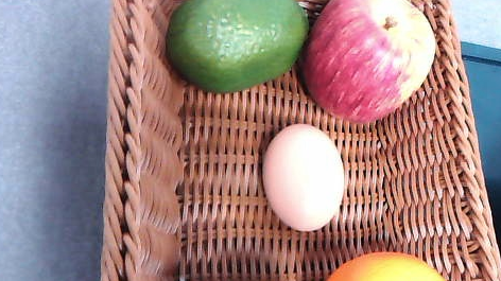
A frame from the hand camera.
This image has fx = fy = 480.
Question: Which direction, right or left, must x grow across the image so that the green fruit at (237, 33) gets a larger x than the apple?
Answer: Left.

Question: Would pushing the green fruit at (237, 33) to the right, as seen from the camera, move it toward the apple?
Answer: Yes.

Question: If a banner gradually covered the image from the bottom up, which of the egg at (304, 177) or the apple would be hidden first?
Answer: The egg.

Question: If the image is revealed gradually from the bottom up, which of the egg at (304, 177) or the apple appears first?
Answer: The egg.

